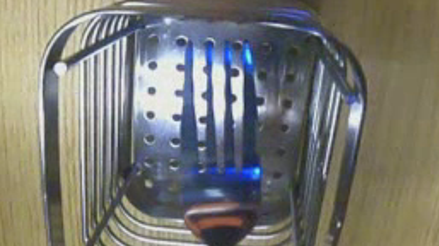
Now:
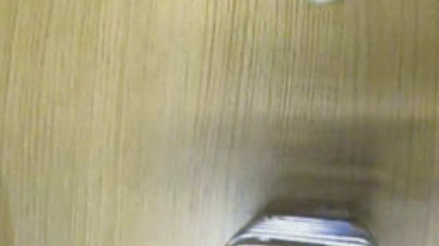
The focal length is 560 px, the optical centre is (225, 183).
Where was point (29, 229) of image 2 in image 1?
out of view
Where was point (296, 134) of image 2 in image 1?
out of view
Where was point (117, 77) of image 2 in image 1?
out of view
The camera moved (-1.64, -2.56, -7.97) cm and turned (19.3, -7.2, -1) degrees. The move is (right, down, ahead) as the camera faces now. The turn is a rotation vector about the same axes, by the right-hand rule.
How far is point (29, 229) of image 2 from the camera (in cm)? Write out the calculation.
In image 1: out of view, so can't triangulate
Depth by eye: about 33.9 cm
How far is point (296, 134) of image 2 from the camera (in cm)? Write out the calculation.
In image 1: out of view, so can't triangulate
Depth by eye: about 29.6 cm
